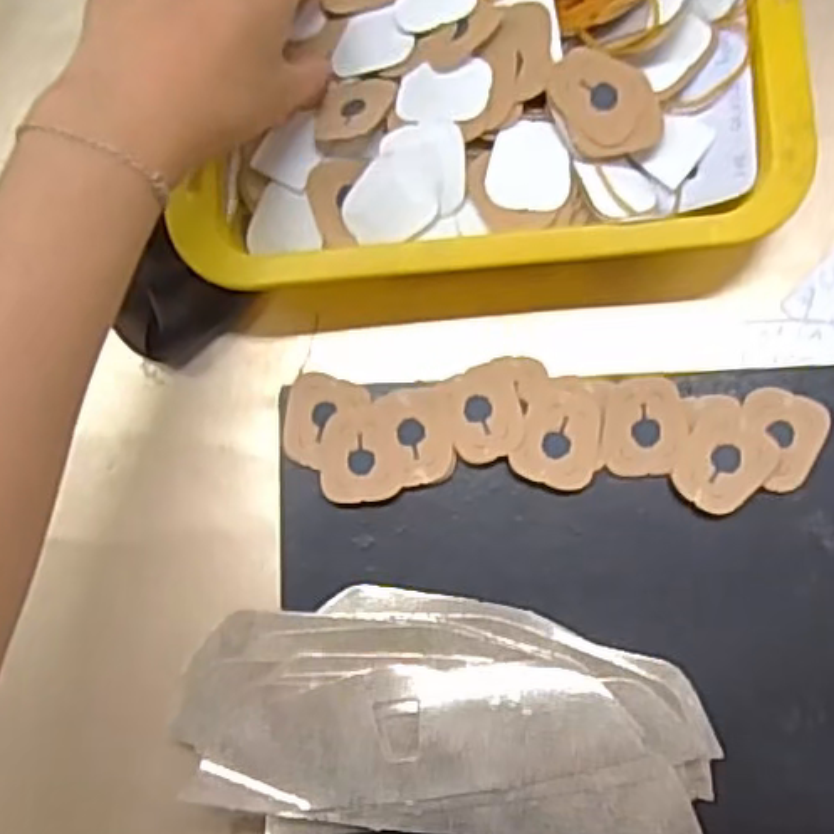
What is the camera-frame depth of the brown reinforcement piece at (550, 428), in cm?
39.3
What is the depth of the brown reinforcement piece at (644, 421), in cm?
39.3
